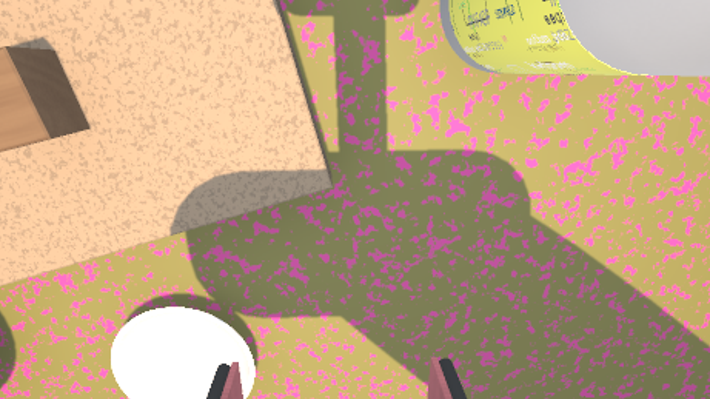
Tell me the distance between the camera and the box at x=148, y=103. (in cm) 17.0
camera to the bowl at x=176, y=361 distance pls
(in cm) 24.9
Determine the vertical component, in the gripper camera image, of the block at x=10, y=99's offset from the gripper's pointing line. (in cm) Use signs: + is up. +7.5
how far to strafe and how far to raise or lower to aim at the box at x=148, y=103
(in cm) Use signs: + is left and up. +7.2, +7.1
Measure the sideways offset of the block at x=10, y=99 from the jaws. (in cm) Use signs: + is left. +10.5
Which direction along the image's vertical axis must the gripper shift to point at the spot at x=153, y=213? up
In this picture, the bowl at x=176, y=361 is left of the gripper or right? left
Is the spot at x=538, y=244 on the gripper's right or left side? right
